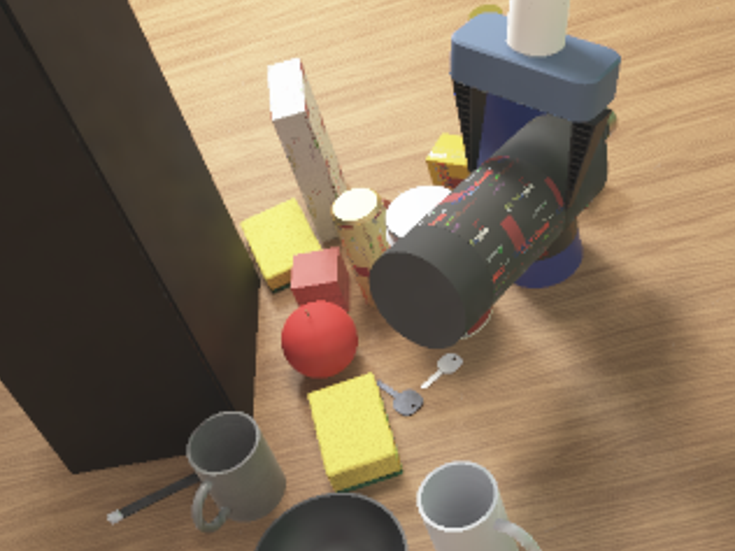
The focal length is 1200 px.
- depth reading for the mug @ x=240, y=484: 109.5 centimeters
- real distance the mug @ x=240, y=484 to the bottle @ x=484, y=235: 34.9 centimeters
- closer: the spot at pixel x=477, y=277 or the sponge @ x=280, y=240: the spot at pixel x=477, y=277
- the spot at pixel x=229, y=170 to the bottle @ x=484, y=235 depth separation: 58.9 centimeters
